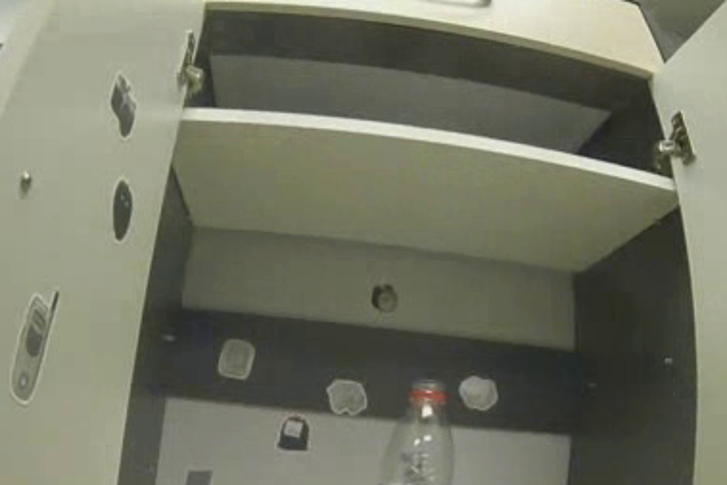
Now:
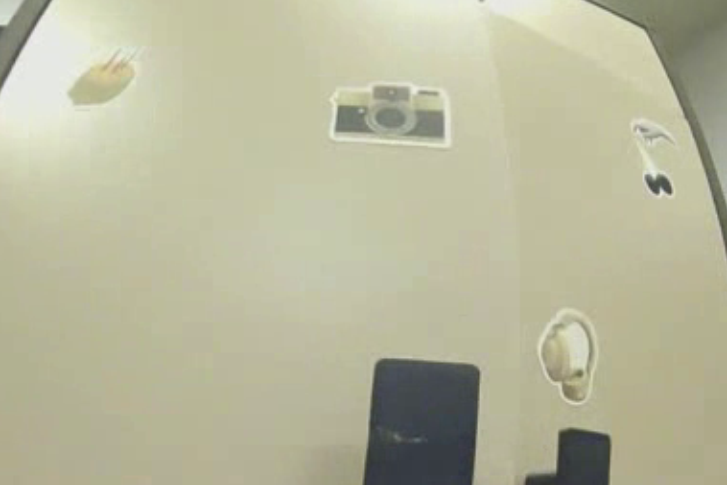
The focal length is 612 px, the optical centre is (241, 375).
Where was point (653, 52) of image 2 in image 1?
[645, 25]
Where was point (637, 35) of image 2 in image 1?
[627, 11]
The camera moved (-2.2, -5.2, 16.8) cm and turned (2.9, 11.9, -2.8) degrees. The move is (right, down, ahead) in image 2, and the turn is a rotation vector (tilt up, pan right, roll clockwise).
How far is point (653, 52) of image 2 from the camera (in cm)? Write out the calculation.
Same point in image 1: (645, 25)
Lens distortion: too large to triangulate
Depth ≈ 39.0 cm
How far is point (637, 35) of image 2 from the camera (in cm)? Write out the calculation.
Same point in image 1: (627, 11)
Lens distortion: too large to triangulate
Depth ≈ 39.5 cm
